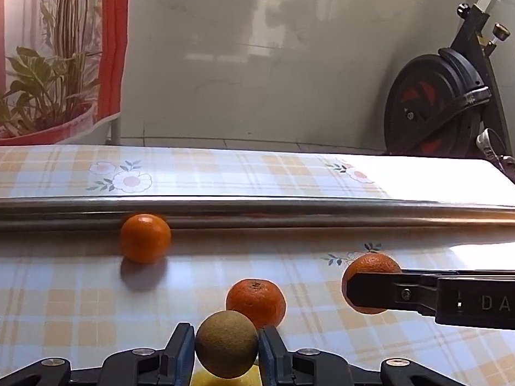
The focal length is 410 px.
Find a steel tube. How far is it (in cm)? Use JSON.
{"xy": [10, 213], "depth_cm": 29.5}
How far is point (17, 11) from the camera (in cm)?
69.8
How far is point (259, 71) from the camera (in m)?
1.361
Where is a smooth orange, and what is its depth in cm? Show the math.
Pixel: (144, 238)
Opposite edges: (119, 238), (170, 238)
Apparent size = 170 − 119 = 51 px
Physical size ≈ 3.8 cm
Depth = focal length × physical size ÷ apparent size = 410 × 3.8 ÷ 51 = 30.5 cm
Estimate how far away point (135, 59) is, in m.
1.237
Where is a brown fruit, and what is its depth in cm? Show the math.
Pixel: (226, 346)
Opposite edges: (226, 310), (226, 378)
Apparent size = 378 − 310 = 68 px
Physical size ≈ 2.6 cm
Depth = focal length × physical size ÷ apparent size = 410 × 2.6 ÷ 68 = 15.7 cm
